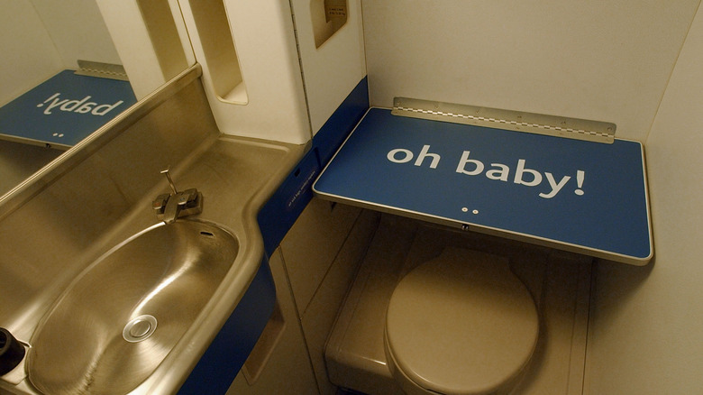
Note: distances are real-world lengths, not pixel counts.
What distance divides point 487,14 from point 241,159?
31.0 inches

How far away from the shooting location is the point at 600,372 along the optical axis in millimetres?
1125

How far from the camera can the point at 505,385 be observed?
110 centimetres

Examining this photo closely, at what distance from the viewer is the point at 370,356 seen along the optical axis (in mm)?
1349

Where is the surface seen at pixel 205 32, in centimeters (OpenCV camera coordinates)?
(-37, -42, 104)

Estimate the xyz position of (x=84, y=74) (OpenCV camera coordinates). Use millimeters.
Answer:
(-656, -302, 997)

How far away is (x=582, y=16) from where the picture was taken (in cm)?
105

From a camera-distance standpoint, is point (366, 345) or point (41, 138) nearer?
point (41, 138)

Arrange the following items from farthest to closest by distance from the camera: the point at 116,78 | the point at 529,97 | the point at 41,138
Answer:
the point at 529,97 → the point at 116,78 → the point at 41,138

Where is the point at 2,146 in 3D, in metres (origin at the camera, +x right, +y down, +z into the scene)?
(-0.72, -0.10, 0.84)

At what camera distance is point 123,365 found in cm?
81

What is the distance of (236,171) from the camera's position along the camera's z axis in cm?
104

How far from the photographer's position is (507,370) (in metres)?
1.09

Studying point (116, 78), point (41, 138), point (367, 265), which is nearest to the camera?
point (41, 138)

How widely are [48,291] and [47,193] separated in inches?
7.5

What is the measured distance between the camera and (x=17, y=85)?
0.86 metres

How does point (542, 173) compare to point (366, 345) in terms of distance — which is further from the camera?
point (366, 345)

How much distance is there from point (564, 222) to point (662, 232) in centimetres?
18

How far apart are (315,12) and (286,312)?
86 cm

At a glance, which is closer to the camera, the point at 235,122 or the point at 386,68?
the point at 235,122

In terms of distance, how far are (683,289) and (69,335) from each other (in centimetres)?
111

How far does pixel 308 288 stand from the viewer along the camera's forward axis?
1.23 metres

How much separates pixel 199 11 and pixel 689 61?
3.75 feet
